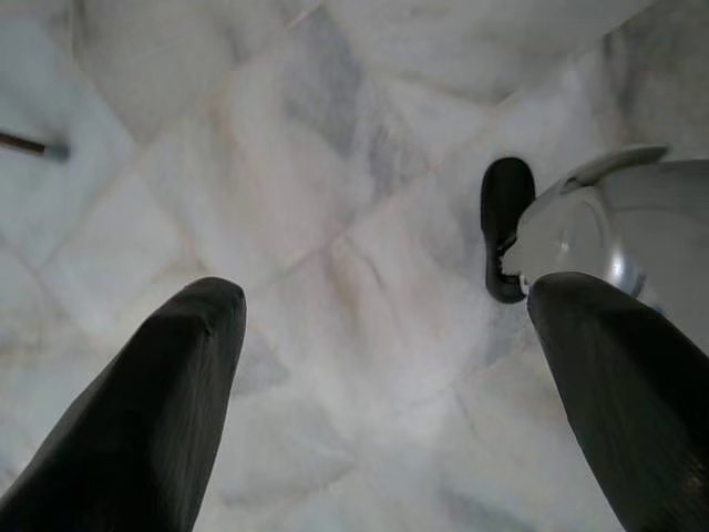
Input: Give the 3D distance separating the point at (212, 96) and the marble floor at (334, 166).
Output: 208 mm.
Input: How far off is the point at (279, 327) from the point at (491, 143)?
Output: 416 mm.
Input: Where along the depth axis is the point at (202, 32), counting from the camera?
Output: 640 mm.
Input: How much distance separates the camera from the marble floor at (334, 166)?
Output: 648 mm.
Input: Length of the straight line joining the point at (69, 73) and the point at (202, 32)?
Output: 235 mm.
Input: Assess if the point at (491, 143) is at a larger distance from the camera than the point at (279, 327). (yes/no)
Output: No.
